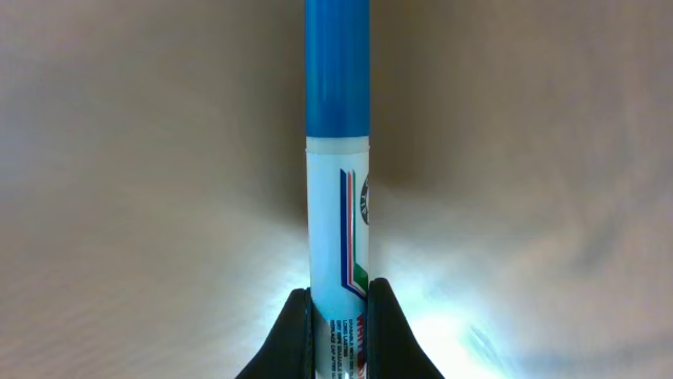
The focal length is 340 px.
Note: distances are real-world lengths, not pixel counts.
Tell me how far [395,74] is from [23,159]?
0.181 m

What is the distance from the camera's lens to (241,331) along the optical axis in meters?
0.158

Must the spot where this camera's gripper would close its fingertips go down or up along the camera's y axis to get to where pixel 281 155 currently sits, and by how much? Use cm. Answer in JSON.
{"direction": "up", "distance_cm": 4.9}

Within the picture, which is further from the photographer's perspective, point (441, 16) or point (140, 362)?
point (140, 362)

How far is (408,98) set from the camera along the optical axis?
0.140m

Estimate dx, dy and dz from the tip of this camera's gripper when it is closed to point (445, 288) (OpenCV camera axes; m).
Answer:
(0.048, 0.008, 0.050)

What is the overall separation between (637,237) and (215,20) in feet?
0.642

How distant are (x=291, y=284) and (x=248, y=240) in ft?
0.091

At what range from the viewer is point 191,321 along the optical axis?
0.161 meters

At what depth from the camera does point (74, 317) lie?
0.169m

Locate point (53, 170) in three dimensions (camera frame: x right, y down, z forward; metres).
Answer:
(-0.135, -0.009, 0.163)

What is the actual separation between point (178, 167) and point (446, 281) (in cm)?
12.9

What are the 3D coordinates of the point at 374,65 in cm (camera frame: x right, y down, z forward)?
(1.7, -5.0, 14.0)

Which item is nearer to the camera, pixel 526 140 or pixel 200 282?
pixel 526 140

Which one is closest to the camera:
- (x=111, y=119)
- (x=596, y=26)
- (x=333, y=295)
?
(x=333, y=295)

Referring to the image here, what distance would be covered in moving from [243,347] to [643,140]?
7.44 inches

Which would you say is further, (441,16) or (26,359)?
(26,359)

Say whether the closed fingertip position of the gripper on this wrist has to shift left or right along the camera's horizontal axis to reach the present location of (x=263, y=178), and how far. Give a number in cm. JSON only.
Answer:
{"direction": "left", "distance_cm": 3.1}

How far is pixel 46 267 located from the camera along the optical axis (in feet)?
0.551

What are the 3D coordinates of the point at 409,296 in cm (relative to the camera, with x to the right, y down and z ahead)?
(3.3, 4.7, 14.7)

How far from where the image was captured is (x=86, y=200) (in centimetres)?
16.2

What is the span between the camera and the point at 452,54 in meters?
0.137

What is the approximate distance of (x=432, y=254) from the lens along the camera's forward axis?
0.145 meters

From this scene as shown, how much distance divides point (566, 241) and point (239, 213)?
138 millimetres

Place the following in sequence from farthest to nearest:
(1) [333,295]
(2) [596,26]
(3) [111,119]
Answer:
(3) [111,119] > (2) [596,26] > (1) [333,295]

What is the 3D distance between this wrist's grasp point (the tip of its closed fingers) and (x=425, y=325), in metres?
0.071

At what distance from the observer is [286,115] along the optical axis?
147mm
